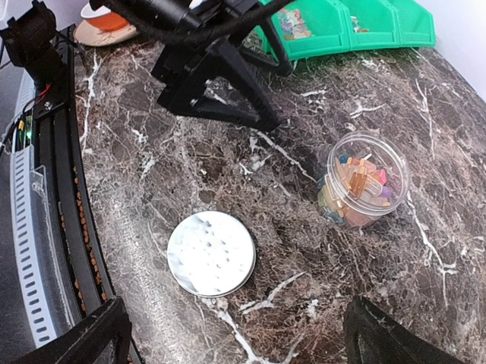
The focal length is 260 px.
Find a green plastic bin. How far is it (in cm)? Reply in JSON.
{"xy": [397, 23], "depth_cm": 33.3}
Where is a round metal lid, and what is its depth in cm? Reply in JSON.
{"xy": [211, 254], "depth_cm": 23.6}
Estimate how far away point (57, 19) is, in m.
0.435
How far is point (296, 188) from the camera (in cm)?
27.3
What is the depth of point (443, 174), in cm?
27.7
